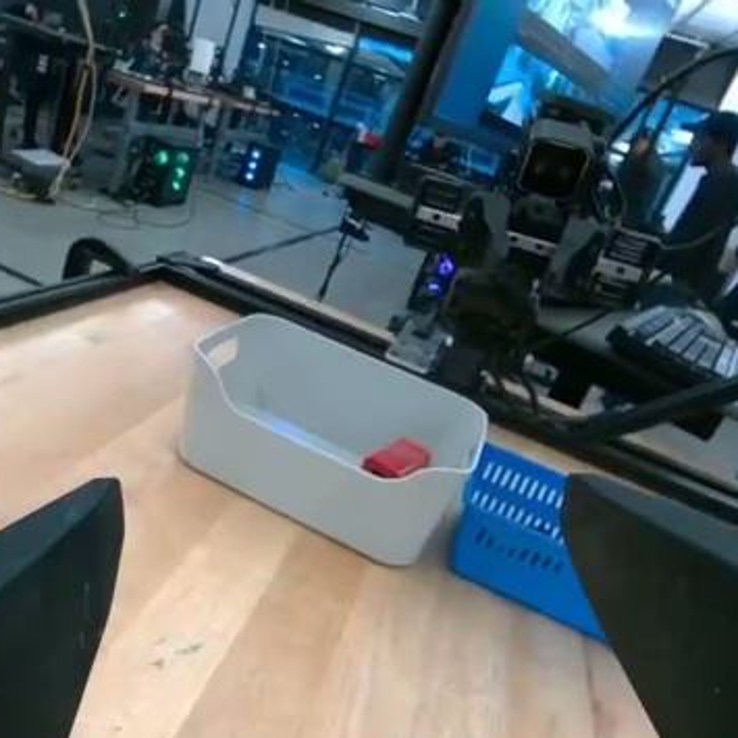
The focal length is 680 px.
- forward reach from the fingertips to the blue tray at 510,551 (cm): 25.8
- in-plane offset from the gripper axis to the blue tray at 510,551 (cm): right 13.3, down 18.6
